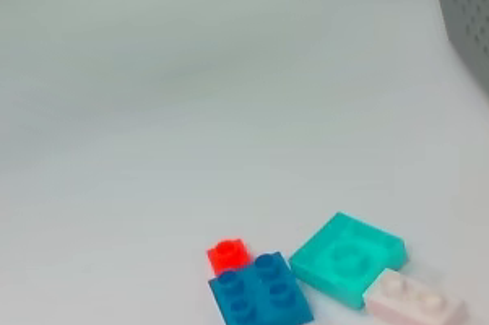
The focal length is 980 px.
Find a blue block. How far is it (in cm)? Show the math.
Location: (260, 298)
Endpoints: (221, 314), (296, 283)
Apparent size = √((296 - 221)² + (314 - 283)²) = 81 px
Real size ≈ 3.1 cm
Distance = focal length × real size / apparent size = 980 × 3.1 / 81 = 37.5 cm
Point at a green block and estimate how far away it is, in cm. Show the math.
Location: (343, 259)
Endpoints: (319, 290), (377, 229)
Apparent size = √((377 - 319)² + (290 - 229)²) = 84 px
Real size ≈ 3.4 cm
Distance = focal length × real size / apparent size = 980 × 3.4 / 84 = 39.7 cm
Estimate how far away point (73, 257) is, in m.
0.447
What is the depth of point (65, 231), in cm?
46.4
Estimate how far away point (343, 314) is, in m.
0.370
